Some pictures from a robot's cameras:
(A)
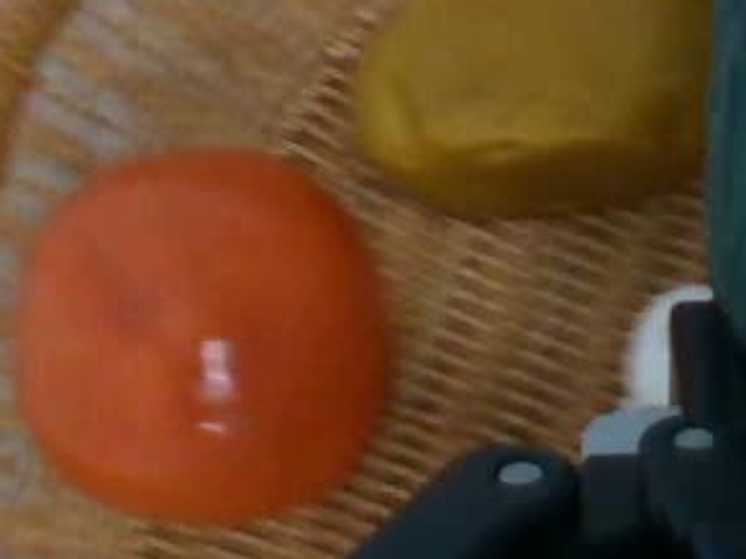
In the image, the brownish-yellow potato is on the right.
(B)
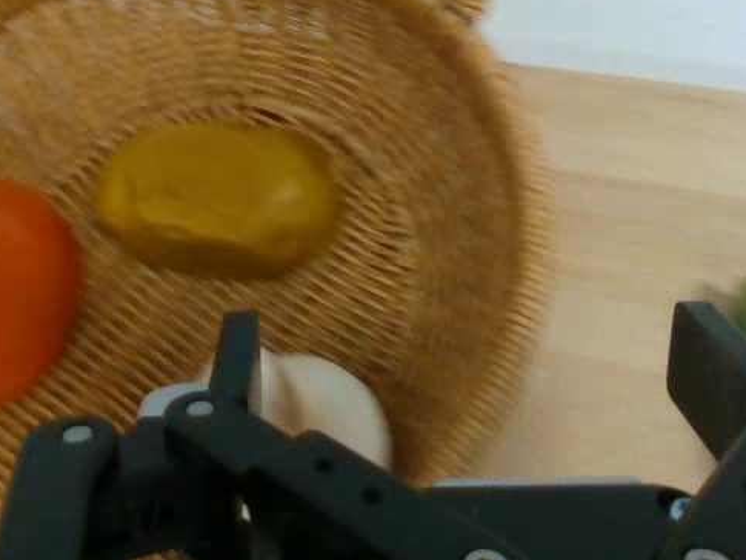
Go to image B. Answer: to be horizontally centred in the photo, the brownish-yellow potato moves right.
